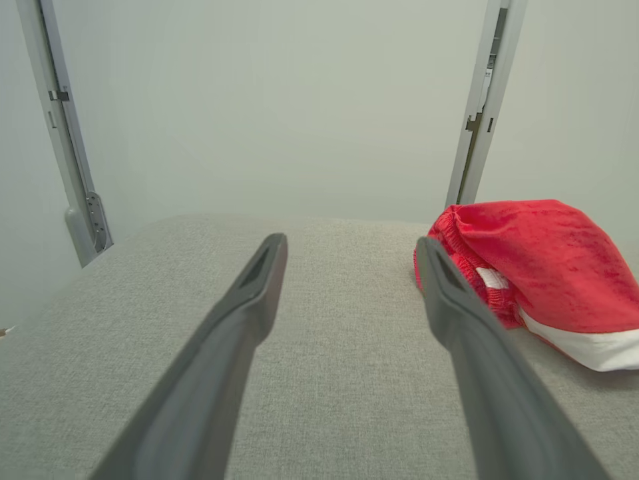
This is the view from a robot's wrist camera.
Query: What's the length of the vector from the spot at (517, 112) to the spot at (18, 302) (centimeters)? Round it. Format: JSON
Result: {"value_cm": 119}
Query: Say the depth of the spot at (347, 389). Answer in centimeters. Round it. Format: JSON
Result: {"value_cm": 25}
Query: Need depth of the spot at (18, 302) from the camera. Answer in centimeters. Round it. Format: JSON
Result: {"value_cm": 68}
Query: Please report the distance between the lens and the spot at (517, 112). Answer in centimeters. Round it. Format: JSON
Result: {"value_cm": 75}
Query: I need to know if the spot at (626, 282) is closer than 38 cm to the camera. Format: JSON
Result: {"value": true}
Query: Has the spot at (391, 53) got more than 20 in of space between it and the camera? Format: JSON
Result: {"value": true}
